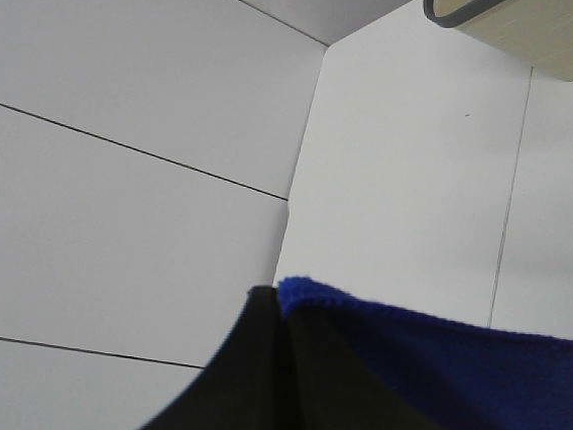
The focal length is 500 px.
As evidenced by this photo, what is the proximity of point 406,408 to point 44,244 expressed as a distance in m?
0.973

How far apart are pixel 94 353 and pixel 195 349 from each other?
0.198 meters

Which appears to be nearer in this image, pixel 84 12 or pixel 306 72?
pixel 84 12

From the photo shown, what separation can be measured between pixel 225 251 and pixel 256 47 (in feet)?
1.500

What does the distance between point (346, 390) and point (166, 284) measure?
0.991 metres

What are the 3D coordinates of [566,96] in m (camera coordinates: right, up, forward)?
(0.339, 0.144, 0.610)

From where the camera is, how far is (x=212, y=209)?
106.6 centimetres

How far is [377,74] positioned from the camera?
0.965m

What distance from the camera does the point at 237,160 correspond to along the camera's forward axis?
1088mm

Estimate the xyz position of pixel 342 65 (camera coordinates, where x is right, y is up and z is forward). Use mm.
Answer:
(124, 332, 1093)

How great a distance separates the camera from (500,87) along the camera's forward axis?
2.287ft

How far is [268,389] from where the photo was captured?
3.06 inches

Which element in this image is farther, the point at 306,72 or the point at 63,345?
the point at 306,72

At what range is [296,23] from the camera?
1.140 m

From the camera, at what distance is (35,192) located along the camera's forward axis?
916 millimetres

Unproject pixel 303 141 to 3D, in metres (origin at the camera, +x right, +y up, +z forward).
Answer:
(0.039, 0.172, 1.160)

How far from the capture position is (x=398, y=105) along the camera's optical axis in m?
0.884

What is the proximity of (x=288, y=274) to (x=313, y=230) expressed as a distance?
116 mm

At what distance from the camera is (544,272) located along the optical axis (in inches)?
22.95

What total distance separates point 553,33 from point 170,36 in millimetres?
742
